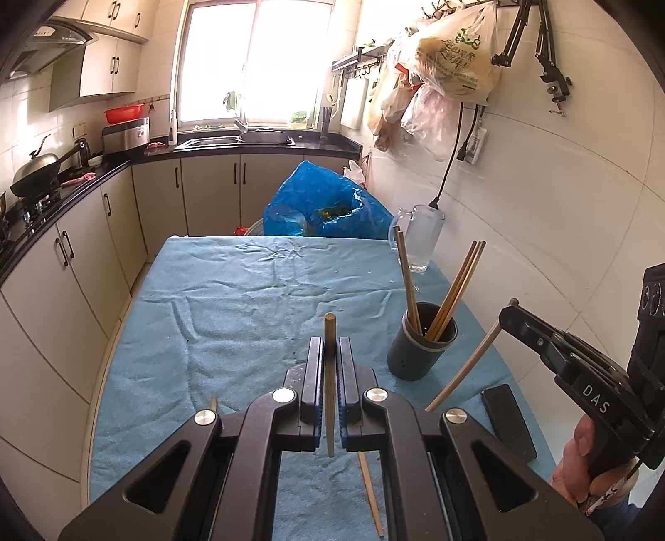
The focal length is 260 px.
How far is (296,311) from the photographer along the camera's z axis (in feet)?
1.475

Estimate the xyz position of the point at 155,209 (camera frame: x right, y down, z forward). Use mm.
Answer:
(-1123, -440, 1322)

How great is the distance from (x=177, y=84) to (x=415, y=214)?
207.4cm

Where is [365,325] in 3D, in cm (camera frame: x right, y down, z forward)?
(6.2, 8.4, 44.9)

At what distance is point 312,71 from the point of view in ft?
4.940

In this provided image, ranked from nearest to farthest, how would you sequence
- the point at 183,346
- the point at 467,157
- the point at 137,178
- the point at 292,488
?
1. the point at 292,488
2. the point at 183,346
3. the point at 467,157
4. the point at 137,178

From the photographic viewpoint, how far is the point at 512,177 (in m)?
0.475

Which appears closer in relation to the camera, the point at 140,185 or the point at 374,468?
the point at 374,468

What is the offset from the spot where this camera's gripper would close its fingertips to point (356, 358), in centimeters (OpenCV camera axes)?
(4.2, 9.2, 25.7)

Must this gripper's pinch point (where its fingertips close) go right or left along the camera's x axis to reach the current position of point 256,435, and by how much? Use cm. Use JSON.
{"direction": "left", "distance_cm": 2.0}

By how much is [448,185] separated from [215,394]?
826mm

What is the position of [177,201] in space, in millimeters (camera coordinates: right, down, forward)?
(-954, -481, 1336)

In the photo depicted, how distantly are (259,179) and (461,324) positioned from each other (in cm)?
133.6

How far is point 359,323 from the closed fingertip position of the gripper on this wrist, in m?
0.326

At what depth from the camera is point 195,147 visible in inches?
47.87

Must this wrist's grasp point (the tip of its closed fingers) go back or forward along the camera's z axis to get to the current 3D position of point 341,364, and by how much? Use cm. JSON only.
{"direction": "back", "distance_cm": 3.3}

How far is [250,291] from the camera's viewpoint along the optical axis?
469 mm

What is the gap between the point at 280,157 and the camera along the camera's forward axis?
1347mm

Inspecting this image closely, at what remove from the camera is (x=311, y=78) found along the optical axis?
153.9 centimetres

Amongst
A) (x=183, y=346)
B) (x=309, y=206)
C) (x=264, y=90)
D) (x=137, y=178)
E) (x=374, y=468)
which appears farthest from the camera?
(x=264, y=90)

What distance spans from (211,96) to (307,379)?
2.212 meters

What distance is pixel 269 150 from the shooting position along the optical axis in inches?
51.47

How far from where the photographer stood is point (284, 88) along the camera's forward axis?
5.113ft

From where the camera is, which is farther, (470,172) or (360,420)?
(470,172)

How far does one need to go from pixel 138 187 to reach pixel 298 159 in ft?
3.400

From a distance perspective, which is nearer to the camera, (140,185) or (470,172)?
(470,172)

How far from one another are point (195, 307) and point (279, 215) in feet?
1.560
